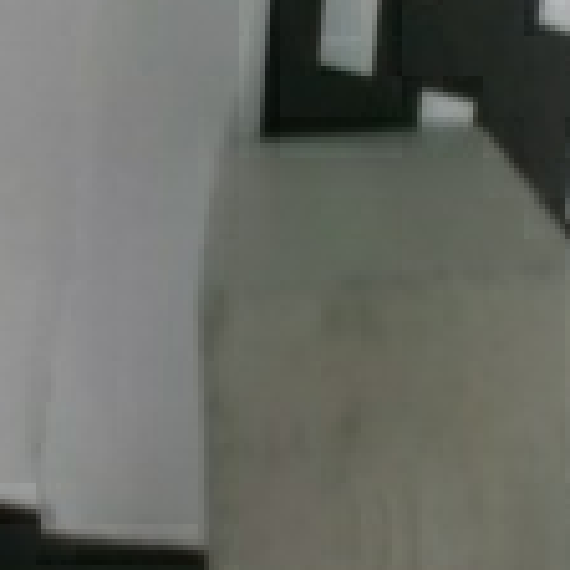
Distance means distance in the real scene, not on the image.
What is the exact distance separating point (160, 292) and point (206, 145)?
0.011m

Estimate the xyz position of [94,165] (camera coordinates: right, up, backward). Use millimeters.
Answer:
(-22, 8, -93)

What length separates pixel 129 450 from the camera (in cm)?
9.9

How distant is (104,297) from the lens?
96 mm

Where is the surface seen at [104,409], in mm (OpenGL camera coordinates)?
(-22, -8, -98)

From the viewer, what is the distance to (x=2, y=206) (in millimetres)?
94

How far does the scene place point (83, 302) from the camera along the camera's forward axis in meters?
0.096

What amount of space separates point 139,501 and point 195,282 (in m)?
0.017

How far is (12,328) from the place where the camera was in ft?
0.317

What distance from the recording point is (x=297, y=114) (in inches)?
3.60

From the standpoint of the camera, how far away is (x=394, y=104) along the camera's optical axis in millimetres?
91

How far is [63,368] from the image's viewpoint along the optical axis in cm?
9.7

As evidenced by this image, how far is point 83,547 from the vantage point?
0.331 feet

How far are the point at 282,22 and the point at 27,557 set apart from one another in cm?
4.8

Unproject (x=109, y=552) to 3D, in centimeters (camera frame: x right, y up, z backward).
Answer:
(-2.1, -1.8, -10.1)
